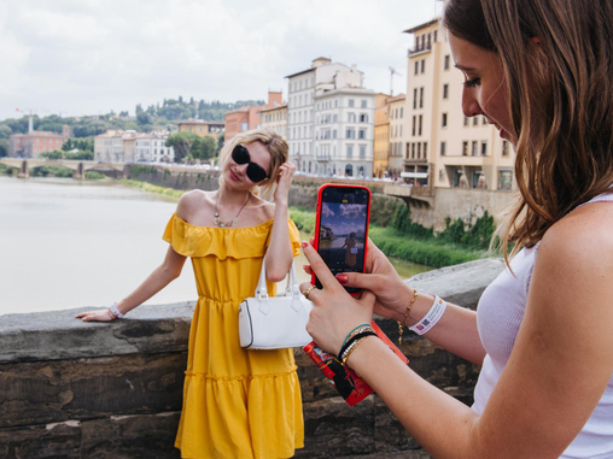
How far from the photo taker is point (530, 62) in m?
0.73

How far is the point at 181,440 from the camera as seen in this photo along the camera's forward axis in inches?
68.3

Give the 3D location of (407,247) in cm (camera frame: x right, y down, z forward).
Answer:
(366, 66, 2605)

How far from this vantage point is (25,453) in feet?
5.64

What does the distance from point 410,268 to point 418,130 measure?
11.0 m

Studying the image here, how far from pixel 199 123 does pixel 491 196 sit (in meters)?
44.7

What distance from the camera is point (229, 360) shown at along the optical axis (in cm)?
173

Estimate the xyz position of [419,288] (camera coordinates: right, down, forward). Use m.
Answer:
(0.35, 0.18, 2.22)

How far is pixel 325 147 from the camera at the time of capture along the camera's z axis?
4166 cm

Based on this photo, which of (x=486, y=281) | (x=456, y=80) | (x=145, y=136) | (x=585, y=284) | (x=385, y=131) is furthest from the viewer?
(x=145, y=136)

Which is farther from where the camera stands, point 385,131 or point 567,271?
point 385,131

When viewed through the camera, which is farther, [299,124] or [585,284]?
[299,124]

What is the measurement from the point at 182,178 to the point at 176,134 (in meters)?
27.3

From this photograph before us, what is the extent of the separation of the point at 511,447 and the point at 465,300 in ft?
4.44

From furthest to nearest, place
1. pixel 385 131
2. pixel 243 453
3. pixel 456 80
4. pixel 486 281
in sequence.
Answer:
pixel 385 131, pixel 456 80, pixel 486 281, pixel 243 453

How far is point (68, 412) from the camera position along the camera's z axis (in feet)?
5.76

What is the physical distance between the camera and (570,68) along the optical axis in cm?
71

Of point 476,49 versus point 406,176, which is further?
point 406,176

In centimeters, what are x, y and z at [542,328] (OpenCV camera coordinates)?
(22, 9, 66)

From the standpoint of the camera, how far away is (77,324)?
176cm

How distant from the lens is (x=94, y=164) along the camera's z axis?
167 ft

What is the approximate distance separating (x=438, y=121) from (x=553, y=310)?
31.9 meters

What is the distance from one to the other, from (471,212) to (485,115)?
25130mm
